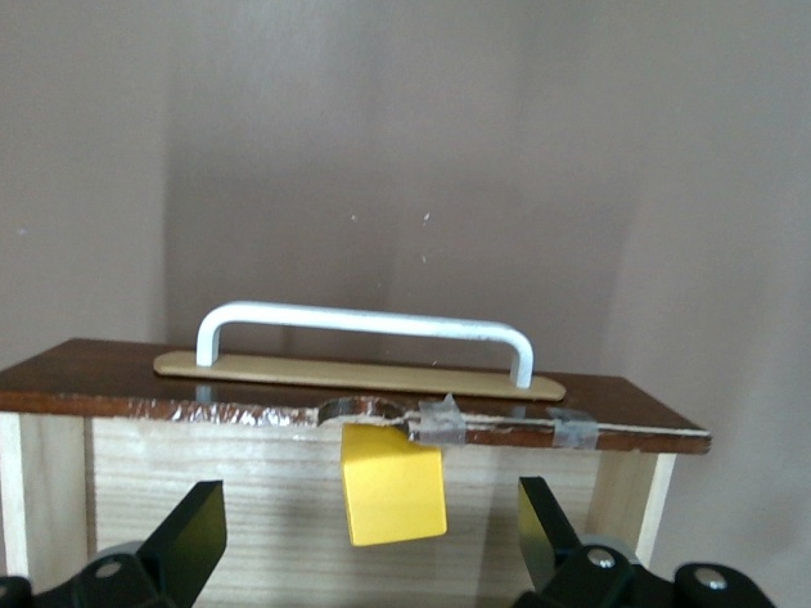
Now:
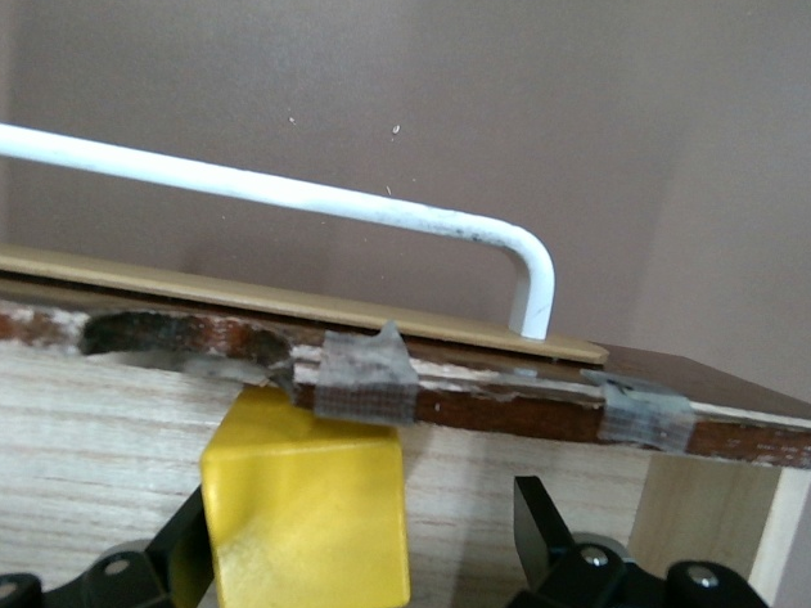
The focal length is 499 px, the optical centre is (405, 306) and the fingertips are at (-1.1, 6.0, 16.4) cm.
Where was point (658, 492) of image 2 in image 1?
[607, 461]
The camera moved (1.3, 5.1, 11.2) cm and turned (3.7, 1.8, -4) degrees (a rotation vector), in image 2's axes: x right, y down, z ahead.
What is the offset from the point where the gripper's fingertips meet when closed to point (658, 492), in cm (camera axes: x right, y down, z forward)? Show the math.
Same point in image 1: (607, 461)
Lens distortion: small
With the camera's turn undone = (607, 461) rotated by (-3.7, -1.8, 4) degrees = (581, 508)
Disparity in x = 581 − 658 = -77 px
Pixels from centre = 581 − 405 = 176 px
Depth = (focal length × move right − pixels from centre × move ahead) / disparity = (499 × 1.3 − 176 × 11.2) / (-77) = (648.7 − 1971.2) / (-77) = -1322.5 / (-77) = 17.2 cm
Right of the camera ≈ 8.9 cm
Down from the camera ≈ 6.5 cm
Offset = (right, down, depth) − fingertips = (8.9, 6.5, 17.2) − (-1.1, 6.0, 16.4) = (10.0, 0.5, 0.8) cm
If I closed now, would that point be between the fingertips? no
